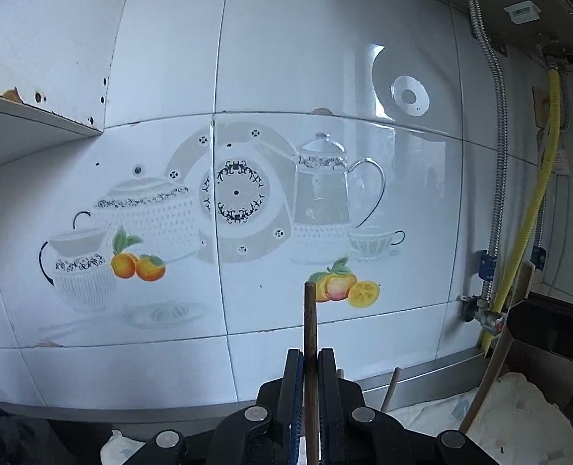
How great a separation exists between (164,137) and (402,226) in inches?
11.60

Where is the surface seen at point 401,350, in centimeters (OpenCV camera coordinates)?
(17.2, 17.4, 38.5)

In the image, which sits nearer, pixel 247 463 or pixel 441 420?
pixel 247 463

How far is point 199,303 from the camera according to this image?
30.7 centimetres

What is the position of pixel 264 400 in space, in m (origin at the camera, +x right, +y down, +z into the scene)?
(-0.008, 0.056, 0.086)

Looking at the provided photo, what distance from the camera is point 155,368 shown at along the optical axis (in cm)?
30.7

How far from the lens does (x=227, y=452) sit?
0.057 metres

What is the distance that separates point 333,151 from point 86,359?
394mm

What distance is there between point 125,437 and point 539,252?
716 millimetres

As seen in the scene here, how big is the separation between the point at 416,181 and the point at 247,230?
215mm

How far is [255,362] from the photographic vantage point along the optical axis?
0.335m

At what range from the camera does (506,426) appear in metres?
0.310

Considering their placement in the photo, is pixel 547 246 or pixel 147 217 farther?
pixel 547 246

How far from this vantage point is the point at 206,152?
283 millimetres

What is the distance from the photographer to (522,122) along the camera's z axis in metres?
0.367

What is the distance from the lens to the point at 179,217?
0.288 metres

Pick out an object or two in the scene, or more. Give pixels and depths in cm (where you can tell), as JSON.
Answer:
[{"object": "tiled wall", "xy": [264, 188], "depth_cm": 30.3}, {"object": "cloth", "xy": [544, 430]}]

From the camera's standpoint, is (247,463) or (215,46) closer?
(247,463)
